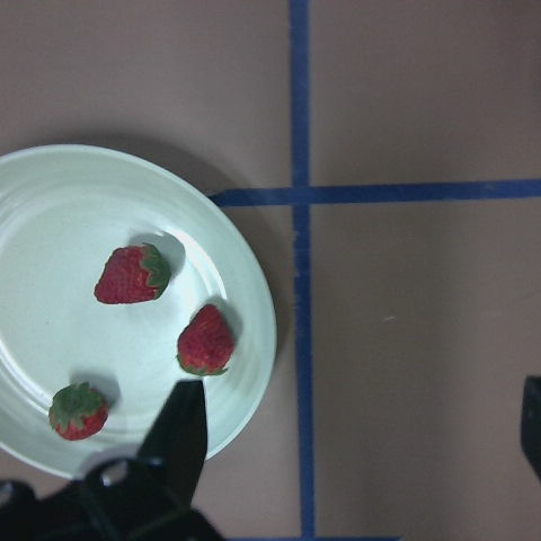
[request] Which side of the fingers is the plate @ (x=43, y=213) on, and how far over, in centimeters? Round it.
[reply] 18 centimeters left
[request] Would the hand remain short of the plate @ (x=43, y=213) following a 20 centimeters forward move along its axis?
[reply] nope
